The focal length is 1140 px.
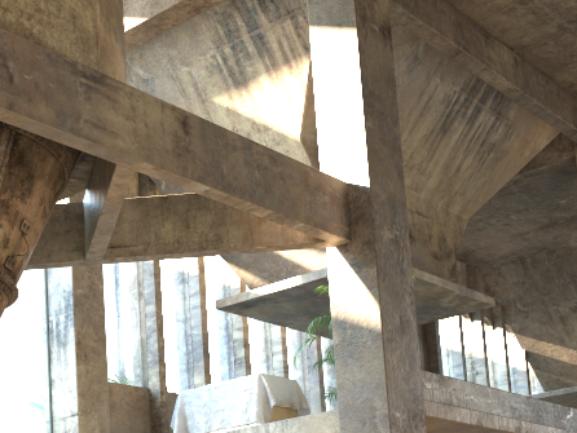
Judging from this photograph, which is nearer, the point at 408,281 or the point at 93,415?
the point at 408,281

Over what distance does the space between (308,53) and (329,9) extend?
1391mm

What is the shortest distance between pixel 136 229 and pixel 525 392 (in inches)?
587

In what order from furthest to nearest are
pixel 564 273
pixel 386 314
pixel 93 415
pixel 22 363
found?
pixel 22 363 → pixel 564 273 → pixel 93 415 → pixel 386 314

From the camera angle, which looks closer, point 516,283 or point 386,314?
point 386,314

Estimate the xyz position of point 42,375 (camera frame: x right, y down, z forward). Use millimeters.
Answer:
(-13193, 8327, 60005)

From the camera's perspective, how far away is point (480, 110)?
17427 mm

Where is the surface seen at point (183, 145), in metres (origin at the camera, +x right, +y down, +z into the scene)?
(-0.94, -0.62, 10.39)

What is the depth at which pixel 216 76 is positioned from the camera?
1528cm

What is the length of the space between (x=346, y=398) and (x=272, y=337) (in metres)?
6.42

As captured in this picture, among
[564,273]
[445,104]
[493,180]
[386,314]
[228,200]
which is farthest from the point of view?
[564,273]

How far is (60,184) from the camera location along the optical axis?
10610 millimetres

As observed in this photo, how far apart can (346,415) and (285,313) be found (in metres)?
4.83

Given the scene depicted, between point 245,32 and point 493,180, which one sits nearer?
point 245,32

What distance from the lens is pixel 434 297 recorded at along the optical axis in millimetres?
16394

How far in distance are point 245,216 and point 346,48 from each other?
2152 millimetres

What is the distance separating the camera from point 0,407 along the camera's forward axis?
56.9 m

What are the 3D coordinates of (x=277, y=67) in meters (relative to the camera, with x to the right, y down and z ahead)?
(-0.16, -1.80, 14.85)

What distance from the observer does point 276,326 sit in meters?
18.2

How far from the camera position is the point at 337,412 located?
40.5 ft

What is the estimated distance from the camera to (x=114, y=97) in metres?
9.81

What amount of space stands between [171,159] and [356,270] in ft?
9.32

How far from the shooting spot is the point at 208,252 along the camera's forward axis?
12246mm
